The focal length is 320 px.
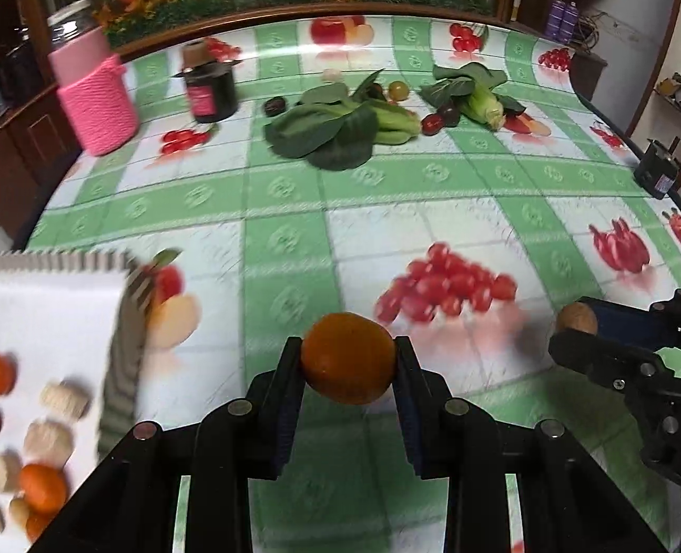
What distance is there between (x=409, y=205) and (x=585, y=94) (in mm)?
1672

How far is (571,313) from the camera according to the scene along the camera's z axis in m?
0.117

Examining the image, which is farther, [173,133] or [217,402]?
[173,133]

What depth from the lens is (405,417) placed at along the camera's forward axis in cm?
8.8

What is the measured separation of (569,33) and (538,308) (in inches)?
58.57

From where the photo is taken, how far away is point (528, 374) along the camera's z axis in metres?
0.158

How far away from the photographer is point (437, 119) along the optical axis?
0.277 metres

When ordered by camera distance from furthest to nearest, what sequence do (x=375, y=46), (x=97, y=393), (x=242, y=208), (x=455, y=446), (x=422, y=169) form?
(x=375, y=46) → (x=422, y=169) → (x=242, y=208) → (x=97, y=393) → (x=455, y=446)

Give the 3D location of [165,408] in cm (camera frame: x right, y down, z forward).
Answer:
(-9.4, 7.2, 14.6)

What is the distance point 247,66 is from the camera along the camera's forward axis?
0.367m

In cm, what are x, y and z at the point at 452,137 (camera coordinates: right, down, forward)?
(11.1, -13.8, 28.7)

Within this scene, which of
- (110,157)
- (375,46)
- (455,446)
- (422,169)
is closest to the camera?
(455,446)

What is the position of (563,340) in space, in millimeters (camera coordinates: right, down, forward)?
(95, 29, 112)

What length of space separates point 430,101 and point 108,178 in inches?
14.22

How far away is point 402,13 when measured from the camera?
845 mm

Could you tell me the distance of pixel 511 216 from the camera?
0.225 meters

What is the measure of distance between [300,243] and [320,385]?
0.123 m

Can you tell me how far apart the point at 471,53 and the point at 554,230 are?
0.351 m

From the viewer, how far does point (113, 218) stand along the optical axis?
8.81 inches

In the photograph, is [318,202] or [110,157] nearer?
[318,202]

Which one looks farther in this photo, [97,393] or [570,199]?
[570,199]

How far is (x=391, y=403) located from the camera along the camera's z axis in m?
0.153

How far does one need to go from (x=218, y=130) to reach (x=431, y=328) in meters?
0.276
